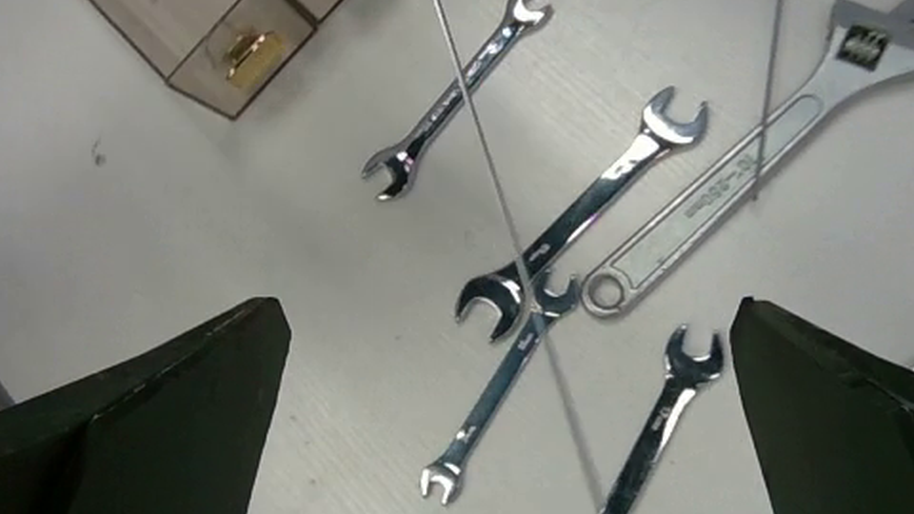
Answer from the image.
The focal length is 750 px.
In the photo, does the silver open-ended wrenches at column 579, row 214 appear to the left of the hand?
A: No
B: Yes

A

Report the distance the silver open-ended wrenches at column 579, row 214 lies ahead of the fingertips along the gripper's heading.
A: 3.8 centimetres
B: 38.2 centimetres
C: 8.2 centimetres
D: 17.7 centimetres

D

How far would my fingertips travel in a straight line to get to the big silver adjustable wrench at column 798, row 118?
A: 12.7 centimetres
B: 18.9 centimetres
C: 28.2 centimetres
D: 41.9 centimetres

C

